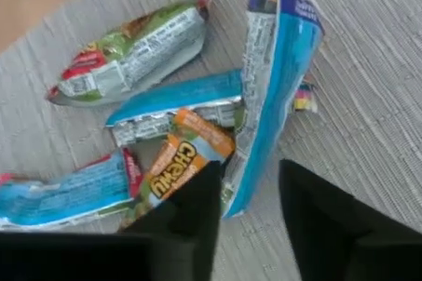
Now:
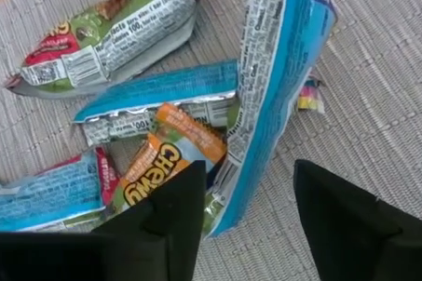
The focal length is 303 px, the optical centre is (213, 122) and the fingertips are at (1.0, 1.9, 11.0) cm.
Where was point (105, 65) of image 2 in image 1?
[128, 77]
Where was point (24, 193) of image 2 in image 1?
[64, 188]
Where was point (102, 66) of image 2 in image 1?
[126, 78]
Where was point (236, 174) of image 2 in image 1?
[243, 165]
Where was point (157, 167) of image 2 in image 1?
[177, 162]
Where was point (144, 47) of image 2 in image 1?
[162, 61]
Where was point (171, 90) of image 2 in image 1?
[187, 97]
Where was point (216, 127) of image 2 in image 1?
[225, 127]
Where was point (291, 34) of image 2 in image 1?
[284, 49]
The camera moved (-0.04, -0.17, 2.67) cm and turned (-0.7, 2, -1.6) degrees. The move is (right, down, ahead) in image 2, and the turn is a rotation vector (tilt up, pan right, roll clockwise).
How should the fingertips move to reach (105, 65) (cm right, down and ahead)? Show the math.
Match in image 1: (128, 77)
Lens distortion: small
Corrected for the turn = (128, 77) rotated by (0.7, -2, 1.6) degrees = (118, 70)
Disparity in x = 118 - 105 = 13 px
Pixels from centre = 118 - 213 = -95 px
Depth = (focal length * move right - pixels from centre * move ahead) / disparity = (303 * (-0.04) - (-95) * 2.67) / 13 = (-12.12 - (-253.65)) / 13 = 241.53 / 13 = 18.6 cm
Right of the camera = (x - centre x) * depth / focal length = (105 - 213) * 18.6 / 303 = -6.6 cm
Down from the camera = (y - centre y) * depth / focal length = (65 - 122) * 18.6 / 303 = -3.5 cm
Offset = (right, down, depth) - fingertips = (-6.6, -3.5, 18.6) - (1.0, 1.9, 11.0) = (-7.6, -5.4, 7.6) cm
Between the fingers? no
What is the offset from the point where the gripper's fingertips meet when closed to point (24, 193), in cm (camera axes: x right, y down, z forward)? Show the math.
Match in image 1: (64, 188)
Lens distortion: small
Corrected for the turn = (64, 188) rotated by (0.7, -2, 1.6) degrees = (49, 181)
Disparity in x = 49 - 24 = 25 px
Pixels from centre = 49 - 213 = -164 px
Depth = (focal length * move right - pixels from centre * move ahead) / disparity = (303 * (-0.04) - (-164) * 2.67) / 25 = (-12.12 - (-437.88)) / 25 = 425.76 / 25 = 17.0 cm
Right of the camera = (x - centre x) * depth / focal length = (24 - 213) * 17.0 / 303 = -10.6 cm
Down from the camera = (y - centre y) * depth / focal length = (193 - 122) * 17.0 / 303 = 4.0 cm
Offset = (right, down, depth) - fingertips = (-10.6, 4.0, 17.0) - (1.0, 1.9, 11.0) = (-11.6, 2.1, 6.0) cm
Between the fingers? no
